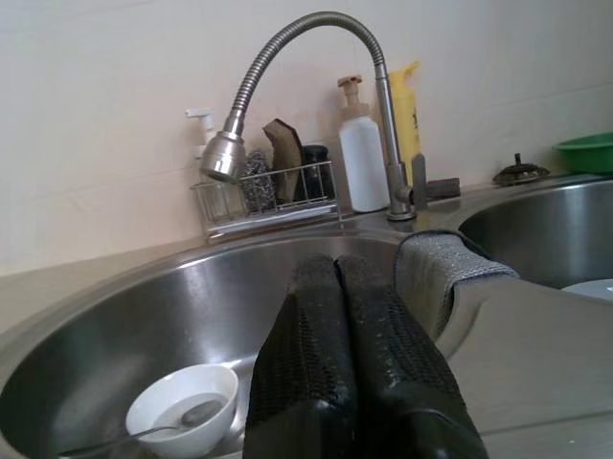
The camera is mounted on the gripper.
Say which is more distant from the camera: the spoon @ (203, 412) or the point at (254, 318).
the point at (254, 318)
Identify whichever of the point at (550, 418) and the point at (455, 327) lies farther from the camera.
the point at (455, 327)
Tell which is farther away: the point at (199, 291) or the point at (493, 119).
the point at (493, 119)
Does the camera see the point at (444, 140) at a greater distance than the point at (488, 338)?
yes
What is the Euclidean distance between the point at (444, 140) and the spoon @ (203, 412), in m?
0.500 metres
